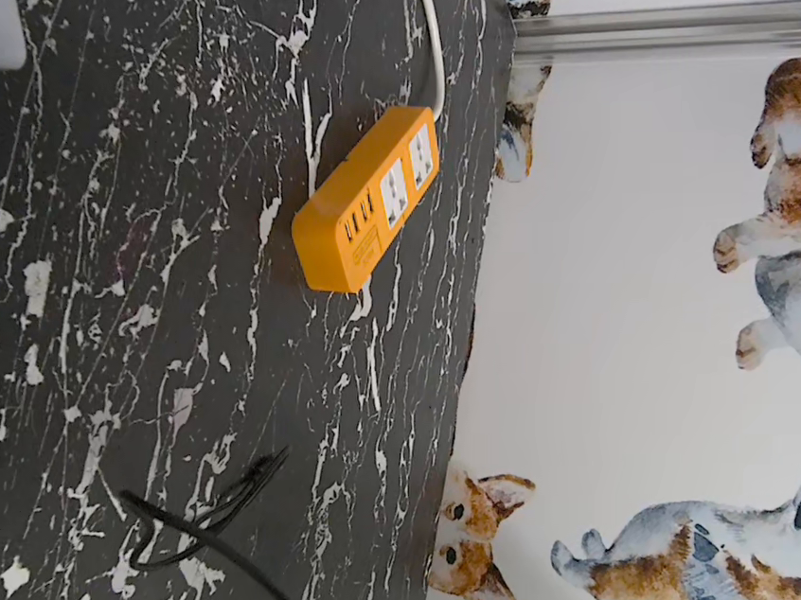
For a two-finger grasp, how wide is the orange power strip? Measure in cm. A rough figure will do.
The orange power strip is roughly 6 cm across.

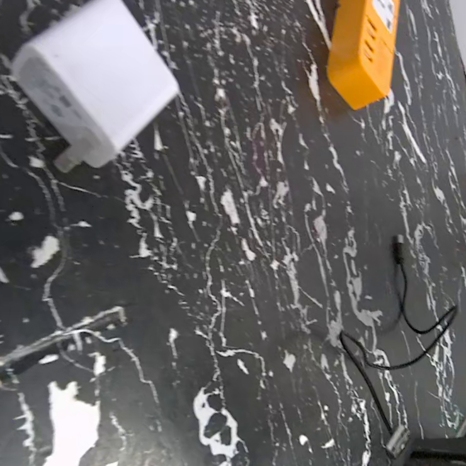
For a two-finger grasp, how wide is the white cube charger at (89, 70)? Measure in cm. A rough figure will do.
The white cube charger at (89, 70) is roughly 6 cm across.

